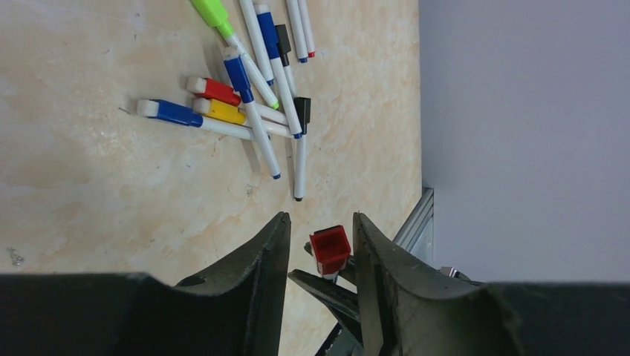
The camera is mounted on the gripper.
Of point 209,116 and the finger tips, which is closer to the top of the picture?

point 209,116

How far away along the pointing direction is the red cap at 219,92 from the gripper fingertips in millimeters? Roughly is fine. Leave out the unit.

109

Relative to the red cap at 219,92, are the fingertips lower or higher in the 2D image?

lower

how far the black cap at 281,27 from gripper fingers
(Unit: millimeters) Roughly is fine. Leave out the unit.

189

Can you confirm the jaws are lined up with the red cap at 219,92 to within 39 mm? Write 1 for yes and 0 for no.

0

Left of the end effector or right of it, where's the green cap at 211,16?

left

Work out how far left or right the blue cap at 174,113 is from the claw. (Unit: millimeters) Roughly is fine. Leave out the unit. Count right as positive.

-91

